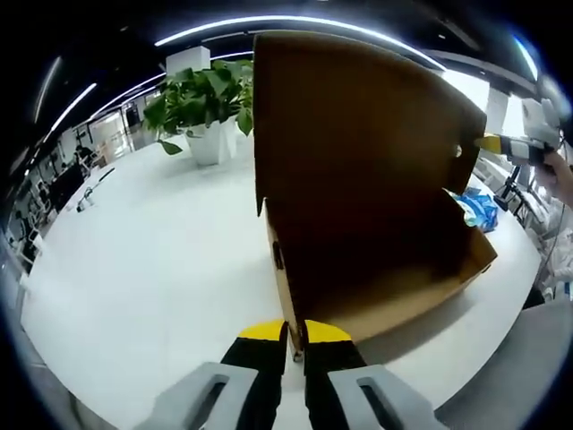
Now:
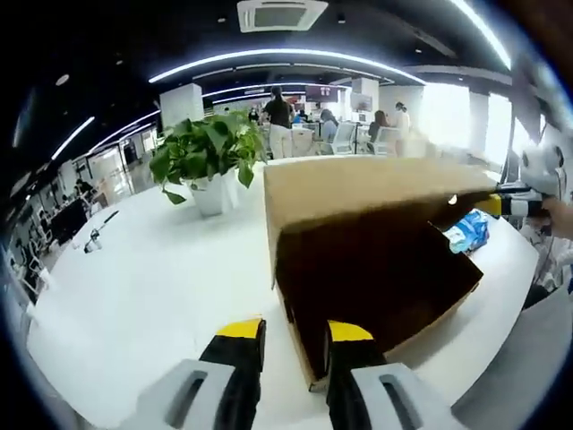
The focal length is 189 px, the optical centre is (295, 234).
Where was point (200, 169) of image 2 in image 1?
[198, 115]
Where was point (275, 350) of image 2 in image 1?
[259, 311]
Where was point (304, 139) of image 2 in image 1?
hidden
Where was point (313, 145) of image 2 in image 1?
hidden
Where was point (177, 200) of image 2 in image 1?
[173, 150]
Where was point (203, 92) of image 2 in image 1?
[212, 55]
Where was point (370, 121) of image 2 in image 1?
hidden
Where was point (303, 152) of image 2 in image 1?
hidden
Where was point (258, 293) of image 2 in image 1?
[247, 244]
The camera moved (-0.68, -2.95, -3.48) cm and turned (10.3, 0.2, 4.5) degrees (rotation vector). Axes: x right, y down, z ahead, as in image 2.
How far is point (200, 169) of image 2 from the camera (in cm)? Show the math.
Match in image 1: (198, 115)
Lens distortion: too large to triangulate
Depth: about 38.7 cm
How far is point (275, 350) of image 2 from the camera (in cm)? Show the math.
Match in image 1: (259, 311)
Lens distortion: too large to triangulate
Depth: about 22.0 cm
